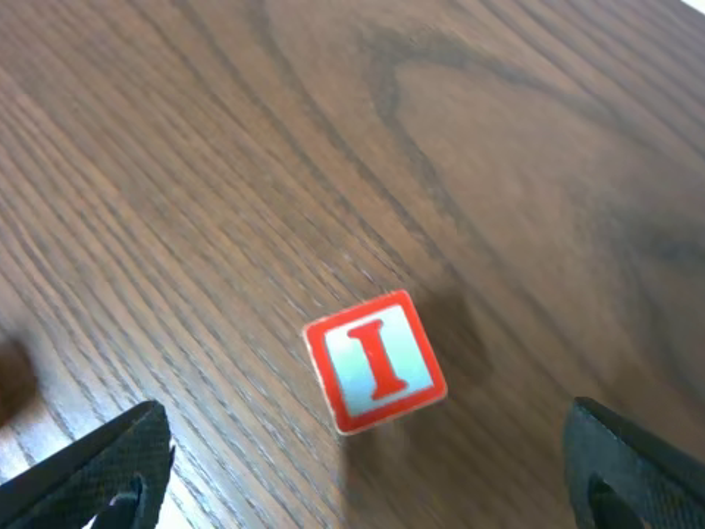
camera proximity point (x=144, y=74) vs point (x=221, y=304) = Point (x=221, y=304).
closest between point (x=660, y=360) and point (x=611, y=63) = Point (x=660, y=360).
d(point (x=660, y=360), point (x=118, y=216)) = 18.5 centimeters.
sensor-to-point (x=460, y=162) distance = 16.7 centimeters.
